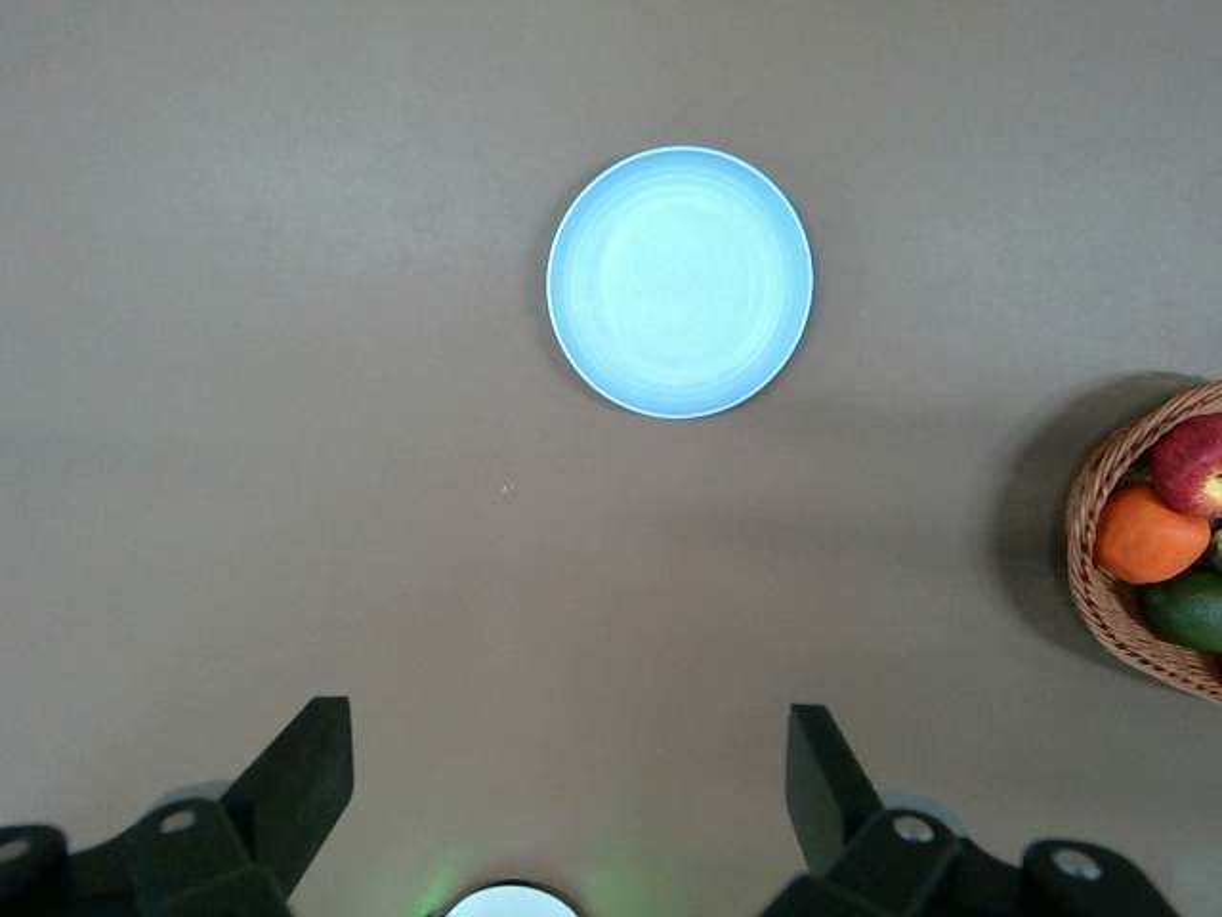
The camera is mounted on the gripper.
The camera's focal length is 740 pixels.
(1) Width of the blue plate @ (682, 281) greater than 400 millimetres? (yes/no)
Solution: No
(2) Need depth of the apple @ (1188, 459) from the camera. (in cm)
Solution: 51.0
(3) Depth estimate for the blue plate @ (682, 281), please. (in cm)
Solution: 56.9
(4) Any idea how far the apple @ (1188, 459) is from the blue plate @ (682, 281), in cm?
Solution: 37.8
